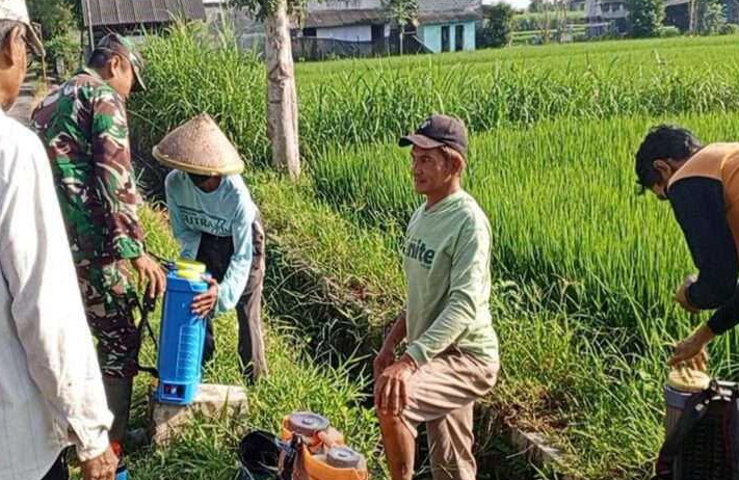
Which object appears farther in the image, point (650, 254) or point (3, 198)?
point (650, 254)

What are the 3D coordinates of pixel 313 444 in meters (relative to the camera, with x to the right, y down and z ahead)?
(-0.17, 0.62, 2.59)

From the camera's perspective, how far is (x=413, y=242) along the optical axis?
3185mm

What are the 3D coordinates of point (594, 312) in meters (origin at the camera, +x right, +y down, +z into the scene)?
(1.13, 0.37, 4.35)

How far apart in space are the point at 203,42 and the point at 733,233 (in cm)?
1022

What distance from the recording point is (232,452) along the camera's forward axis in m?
3.52

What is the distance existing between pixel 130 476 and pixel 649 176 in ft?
7.50

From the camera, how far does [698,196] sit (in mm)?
2567

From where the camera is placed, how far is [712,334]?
111 inches

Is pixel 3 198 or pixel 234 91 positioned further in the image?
pixel 234 91

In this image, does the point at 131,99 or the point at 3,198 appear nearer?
the point at 3,198

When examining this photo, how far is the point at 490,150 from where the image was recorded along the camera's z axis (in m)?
8.03

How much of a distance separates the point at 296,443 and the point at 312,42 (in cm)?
3420

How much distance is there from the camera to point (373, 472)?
12.0ft

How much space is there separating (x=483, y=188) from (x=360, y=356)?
1859 mm

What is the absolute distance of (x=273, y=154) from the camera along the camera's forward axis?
30.2 ft

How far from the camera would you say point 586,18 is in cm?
7061

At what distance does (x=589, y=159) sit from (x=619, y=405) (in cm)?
408

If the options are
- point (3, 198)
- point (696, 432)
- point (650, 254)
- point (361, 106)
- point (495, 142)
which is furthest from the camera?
point (361, 106)

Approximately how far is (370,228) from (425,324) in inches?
136

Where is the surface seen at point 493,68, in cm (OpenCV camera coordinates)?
(189, -263, 1330)

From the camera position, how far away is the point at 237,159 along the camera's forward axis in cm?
387

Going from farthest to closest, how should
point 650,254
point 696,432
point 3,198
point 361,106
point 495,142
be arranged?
point 361,106 → point 495,142 → point 650,254 → point 696,432 → point 3,198
